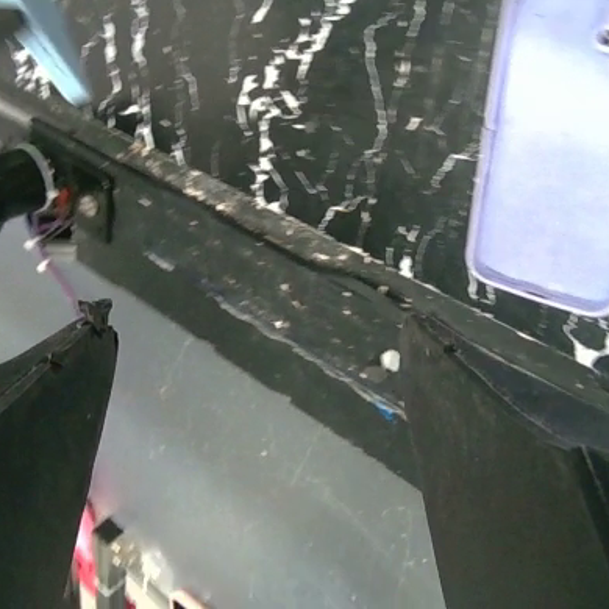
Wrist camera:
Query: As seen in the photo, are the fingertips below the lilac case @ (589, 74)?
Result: Yes.
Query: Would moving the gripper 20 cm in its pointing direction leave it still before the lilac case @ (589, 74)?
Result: no
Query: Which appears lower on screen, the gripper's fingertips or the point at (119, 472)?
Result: The point at (119, 472) is lower in the 2D image.
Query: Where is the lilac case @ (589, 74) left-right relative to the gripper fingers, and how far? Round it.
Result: 15 cm right, roughly.
